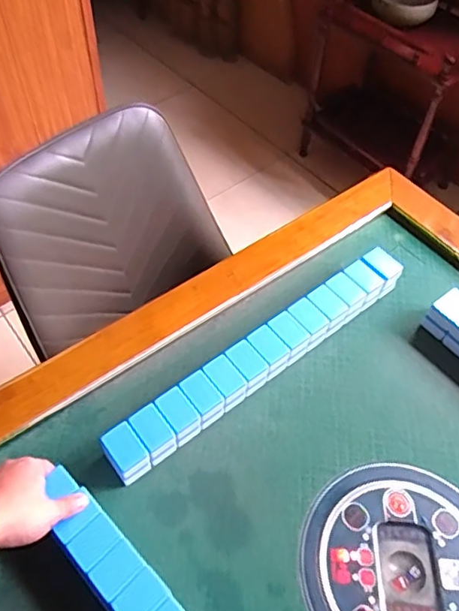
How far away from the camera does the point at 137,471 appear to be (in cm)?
67.6

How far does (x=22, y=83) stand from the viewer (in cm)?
117.0

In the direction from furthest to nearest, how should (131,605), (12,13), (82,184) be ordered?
(12,13) > (82,184) > (131,605)

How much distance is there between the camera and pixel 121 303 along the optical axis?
3.293 feet

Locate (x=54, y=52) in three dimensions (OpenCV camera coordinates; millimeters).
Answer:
(-377, -546, 1147)

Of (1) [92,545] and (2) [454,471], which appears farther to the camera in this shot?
(2) [454,471]

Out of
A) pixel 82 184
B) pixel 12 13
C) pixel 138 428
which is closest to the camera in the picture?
pixel 138 428

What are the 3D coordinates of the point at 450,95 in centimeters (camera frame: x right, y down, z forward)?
(66.2, -63.0, 165.7)

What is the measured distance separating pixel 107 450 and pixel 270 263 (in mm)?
362

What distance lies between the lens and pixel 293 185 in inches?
79.36

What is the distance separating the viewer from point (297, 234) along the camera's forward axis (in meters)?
0.885

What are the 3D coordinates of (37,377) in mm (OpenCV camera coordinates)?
(-252, 94, 735)

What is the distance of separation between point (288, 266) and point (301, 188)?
4.016 ft

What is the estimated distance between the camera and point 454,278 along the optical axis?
89.2cm

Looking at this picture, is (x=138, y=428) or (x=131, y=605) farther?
(x=138, y=428)

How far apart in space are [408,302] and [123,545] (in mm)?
513

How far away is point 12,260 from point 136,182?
8.95 inches

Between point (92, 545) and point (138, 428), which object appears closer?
point (92, 545)

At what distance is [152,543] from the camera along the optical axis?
2.166 ft

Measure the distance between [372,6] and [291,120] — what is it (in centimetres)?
51.0

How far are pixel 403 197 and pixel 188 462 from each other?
55.6 cm

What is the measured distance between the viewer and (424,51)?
4.678 feet

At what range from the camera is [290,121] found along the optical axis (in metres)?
1.998
